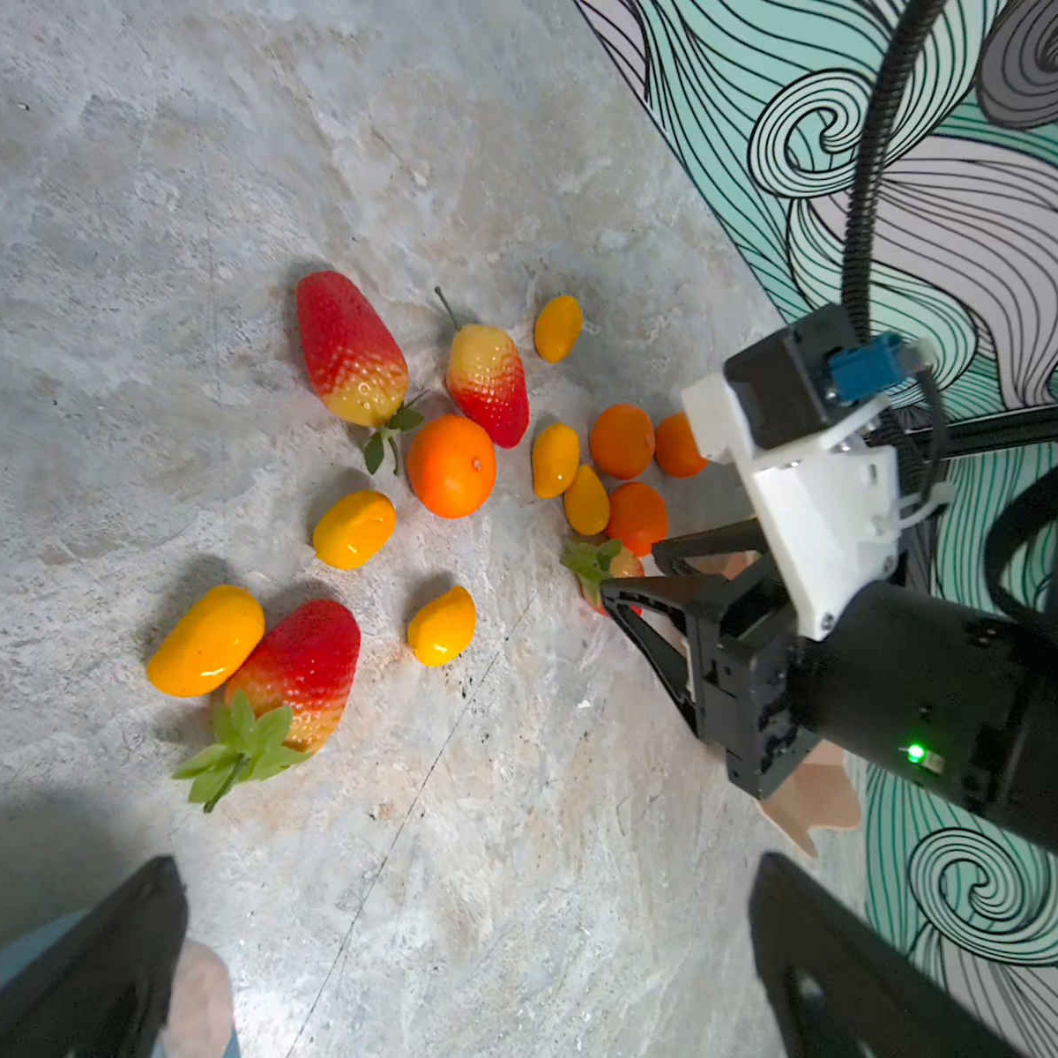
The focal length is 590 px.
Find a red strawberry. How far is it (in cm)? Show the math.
Position in the image: (354, 361)
Opposite edges: (316, 390), (393, 337)
Size in the image = sqrt((393 - 316)^2 + (390 - 337)^2) = 93 px
Physical size: about 3.7 cm
Depth = focal length * physical size / size in the image = 590 * 3.7 / 93 = 23.5 cm
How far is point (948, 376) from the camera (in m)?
0.69
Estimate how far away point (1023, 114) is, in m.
0.44
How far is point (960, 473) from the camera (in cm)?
75.0
